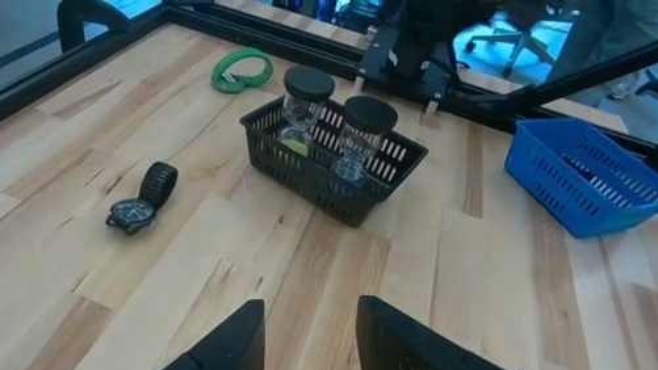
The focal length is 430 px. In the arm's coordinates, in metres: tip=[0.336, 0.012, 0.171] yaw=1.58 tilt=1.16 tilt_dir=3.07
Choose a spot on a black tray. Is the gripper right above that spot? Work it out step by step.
Black tray: pixel (347, 201)
Where the gripper would land: below the image
Gap right in the image ≈ 0.078 m
Gap up in the image ≈ 0.234 m
Image right, in the arm's axes = (cos(yaw), sin(yaw)) = (cos(1.58), sin(1.58)) = (-0.009, 1.000)
Image up, in the arm's axes = (-sin(yaw), cos(yaw)) = (-1.000, -0.009)
Move = gap right × image right + gap up × image up = 0.078 × (-0.009, 1.000) + 0.234 × (-1.000, -0.009) = (-0.235, 0.076) m
Target = tip + move = (0.336, 0.012) + (-0.235, 0.076) = (0.101, 0.088) m
Length of the move = √((-0.235)² + 0.076²) = 0.247 m
Lined up (within 0.02 m)? 0.247 ≥ 0.02, so no
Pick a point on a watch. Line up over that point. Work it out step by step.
Watch: pixel (131, 215)
Where the gripper would land: below the image
Gap right in the image ≈ -0.103 m
Gap up in the image ≈ 0.198 m
Image right, in the arm's axes = (cos(yaw), sin(yaw)) = (cos(1.58), sin(1.58)) = (-0.009, 1.000)
Image up, in the arm's axes = (-sin(yaw), cos(yaw)) = (-1.000, -0.009)
Move = gap right × image right + gap up × image up = -0.103 × (-0.009, 1.000) + 0.198 × (-1.000, -0.009) = (-0.197, -0.105) m
Target = tip + move = (0.336, 0.012) + (-0.197, -0.105) = (0.139, -0.093) m
Length of the move = √((-0.197)² + (-0.105)²) = 0.223 m
Lined up before the move (within 0.02 m)? 0.223 ≥ 0.02, so no
